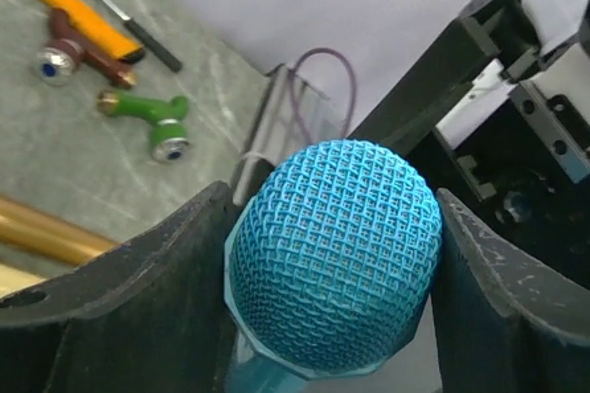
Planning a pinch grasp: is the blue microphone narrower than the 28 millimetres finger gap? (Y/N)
N.
